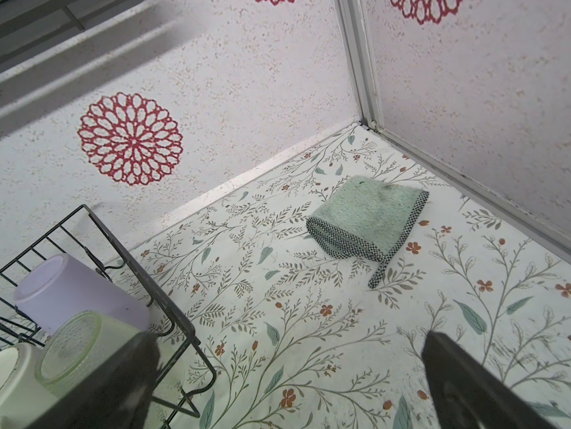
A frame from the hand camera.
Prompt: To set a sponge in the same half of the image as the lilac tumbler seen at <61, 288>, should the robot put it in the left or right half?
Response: Left

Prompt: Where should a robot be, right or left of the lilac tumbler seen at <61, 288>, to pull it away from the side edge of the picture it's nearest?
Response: Right

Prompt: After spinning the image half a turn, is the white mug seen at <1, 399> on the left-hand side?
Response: No

